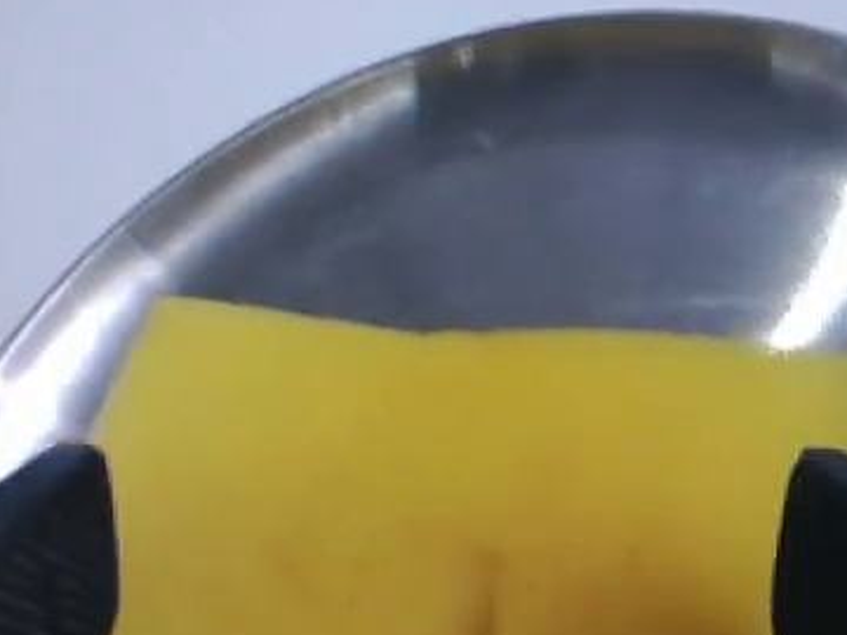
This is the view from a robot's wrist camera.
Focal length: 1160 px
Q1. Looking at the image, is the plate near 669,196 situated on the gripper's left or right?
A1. Should be right.

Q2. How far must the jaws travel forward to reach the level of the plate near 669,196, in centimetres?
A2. 15.4 cm or so.

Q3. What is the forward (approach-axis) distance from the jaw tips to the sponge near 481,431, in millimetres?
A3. 55 mm in the pointing direction.

